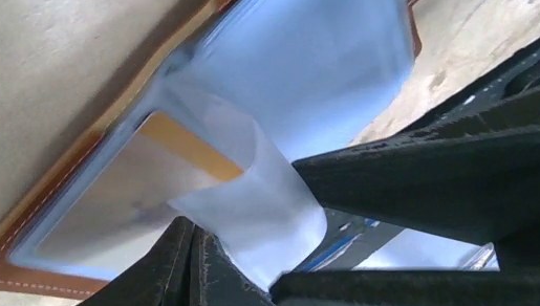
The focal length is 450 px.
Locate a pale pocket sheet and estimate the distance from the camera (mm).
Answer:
(259,200), 153 mm

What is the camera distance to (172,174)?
0.467 ft

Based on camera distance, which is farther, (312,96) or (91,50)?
(312,96)

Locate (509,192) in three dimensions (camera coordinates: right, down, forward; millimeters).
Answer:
(64, 11, 129)

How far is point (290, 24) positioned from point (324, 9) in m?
0.012

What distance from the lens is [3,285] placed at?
0.129 meters

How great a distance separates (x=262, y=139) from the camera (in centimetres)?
14.8

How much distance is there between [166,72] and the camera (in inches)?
4.69

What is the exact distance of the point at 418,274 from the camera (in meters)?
0.102

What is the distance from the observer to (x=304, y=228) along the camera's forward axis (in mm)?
167

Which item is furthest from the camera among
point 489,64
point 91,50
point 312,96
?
point 489,64

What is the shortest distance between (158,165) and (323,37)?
0.211 ft

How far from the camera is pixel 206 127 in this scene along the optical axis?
13.6cm

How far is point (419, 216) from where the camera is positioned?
14.1 centimetres

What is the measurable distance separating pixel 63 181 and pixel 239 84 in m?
0.058

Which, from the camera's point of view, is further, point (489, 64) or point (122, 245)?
point (489, 64)

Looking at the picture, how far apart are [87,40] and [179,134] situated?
40mm

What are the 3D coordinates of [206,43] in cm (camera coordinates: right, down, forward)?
(-1.7, -2.9, 11.9)
